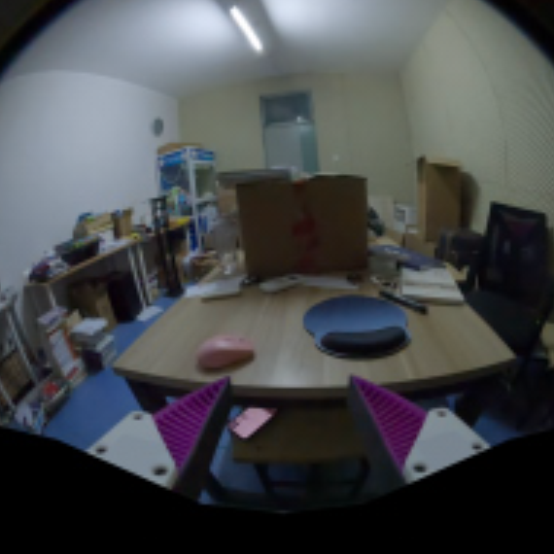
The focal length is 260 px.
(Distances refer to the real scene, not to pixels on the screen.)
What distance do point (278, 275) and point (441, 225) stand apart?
1963 mm

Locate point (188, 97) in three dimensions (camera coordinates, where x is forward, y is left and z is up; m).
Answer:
(3.639, 1.675, 3.344)

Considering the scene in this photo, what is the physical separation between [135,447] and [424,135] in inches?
154.20

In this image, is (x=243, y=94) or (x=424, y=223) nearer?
(x=424, y=223)

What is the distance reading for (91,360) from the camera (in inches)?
57.67

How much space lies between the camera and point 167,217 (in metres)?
2.777

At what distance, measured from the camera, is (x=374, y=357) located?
15.80 inches

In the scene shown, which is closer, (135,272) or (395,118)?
(135,272)

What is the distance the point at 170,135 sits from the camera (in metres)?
3.631

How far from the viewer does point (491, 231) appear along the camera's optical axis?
101.9 cm

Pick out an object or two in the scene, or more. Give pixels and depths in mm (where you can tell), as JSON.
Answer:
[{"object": "dark round mat", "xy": [357, 325], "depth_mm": 500}, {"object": "big brown box", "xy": [301, 225], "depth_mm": 793}, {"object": "round wooden worktop", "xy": [293, 354], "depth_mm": 442}, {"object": "long light", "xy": [249, 27]}, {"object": "pink mouse", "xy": [225, 351], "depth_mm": 426}, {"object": "black chair", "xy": [514, 258]}]

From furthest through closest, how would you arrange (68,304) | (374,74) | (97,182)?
(374,74) > (97,182) > (68,304)

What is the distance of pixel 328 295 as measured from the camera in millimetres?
670

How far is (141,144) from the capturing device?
293.8 centimetres

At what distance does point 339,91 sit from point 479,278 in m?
3.679

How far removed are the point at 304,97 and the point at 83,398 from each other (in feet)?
15.360

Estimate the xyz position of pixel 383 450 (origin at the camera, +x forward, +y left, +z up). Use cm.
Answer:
(7.5, -4.1, -6.7)

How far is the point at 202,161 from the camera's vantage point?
11.612 feet
